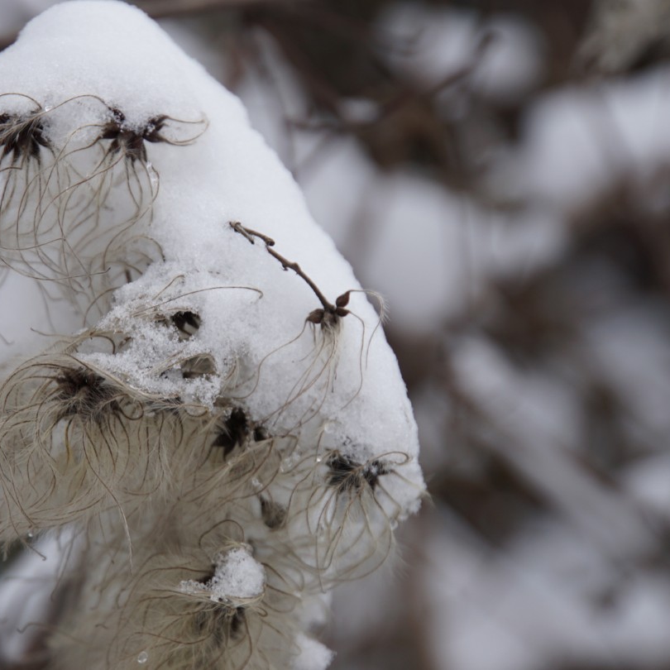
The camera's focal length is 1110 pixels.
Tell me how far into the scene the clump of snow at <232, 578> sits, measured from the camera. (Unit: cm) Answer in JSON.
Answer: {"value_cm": 17.2}
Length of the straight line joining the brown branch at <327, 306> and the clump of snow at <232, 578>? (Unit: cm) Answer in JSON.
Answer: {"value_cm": 4.5}
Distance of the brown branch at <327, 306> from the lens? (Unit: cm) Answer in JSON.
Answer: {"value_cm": 16.6}
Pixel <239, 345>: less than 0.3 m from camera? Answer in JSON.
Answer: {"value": true}
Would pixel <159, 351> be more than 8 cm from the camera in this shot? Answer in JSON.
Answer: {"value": true}
